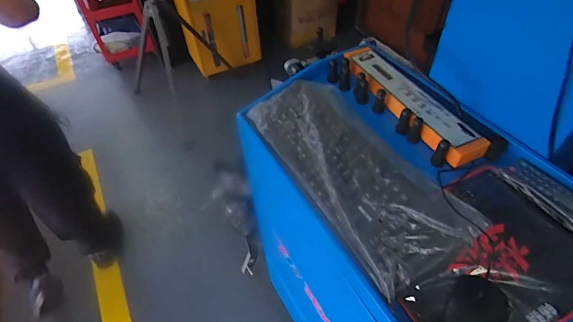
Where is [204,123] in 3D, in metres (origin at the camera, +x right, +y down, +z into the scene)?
(-0.524, -0.238, 2.175)

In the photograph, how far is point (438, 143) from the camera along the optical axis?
531mm

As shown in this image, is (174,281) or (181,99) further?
(181,99)

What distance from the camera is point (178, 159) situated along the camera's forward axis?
2.00m

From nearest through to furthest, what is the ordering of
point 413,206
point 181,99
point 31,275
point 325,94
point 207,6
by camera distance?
point 413,206, point 325,94, point 31,275, point 207,6, point 181,99

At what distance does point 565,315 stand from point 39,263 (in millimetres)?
1467

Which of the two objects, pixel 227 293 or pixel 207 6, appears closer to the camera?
pixel 227 293

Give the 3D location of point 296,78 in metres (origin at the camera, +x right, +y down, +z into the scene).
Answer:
(0.020, -0.172, 0.711)

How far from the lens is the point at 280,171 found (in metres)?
0.60

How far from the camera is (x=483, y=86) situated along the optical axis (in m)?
0.63

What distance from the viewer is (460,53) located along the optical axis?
1.937ft

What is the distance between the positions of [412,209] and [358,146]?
5.64 inches

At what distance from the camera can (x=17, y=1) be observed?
2.647ft

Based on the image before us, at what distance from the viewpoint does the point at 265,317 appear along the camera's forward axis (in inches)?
50.88

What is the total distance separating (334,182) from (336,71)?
10.22 inches

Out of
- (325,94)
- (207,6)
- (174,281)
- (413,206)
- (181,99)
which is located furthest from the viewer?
(181,99)

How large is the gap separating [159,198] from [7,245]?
0.66 metres

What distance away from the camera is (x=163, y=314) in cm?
134.2

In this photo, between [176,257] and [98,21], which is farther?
[98,21]

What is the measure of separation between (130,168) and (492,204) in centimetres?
191.0

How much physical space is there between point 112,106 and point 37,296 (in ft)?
4.62

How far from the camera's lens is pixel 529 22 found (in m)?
0.39

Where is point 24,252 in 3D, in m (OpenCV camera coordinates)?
(-0.913, 0.320, 1.188)
